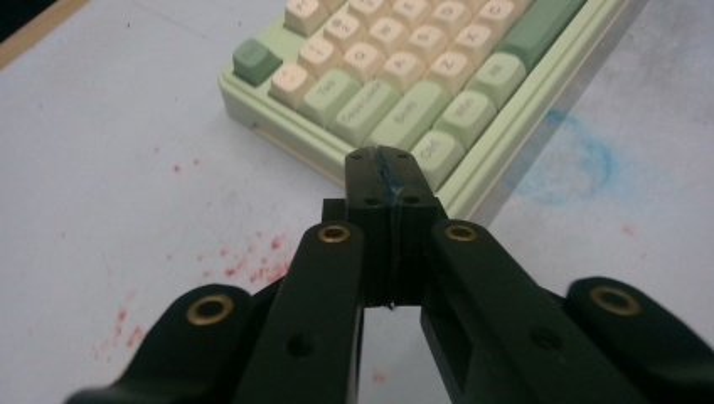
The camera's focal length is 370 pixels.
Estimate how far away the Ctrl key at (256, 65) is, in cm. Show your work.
Actual size ≈ 2.0 cm
Edge pixels: (238, 47), (266, 76)
Apparent size = sqrt((266 - 238)^2 + (76 - 47)^2) = 40 px
Depth = focal length * actual size / apparent size = 370 * 2.0 / 40 = 18.5 cm
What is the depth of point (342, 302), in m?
0.061
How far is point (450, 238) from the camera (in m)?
0.078
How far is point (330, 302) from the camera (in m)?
0.061
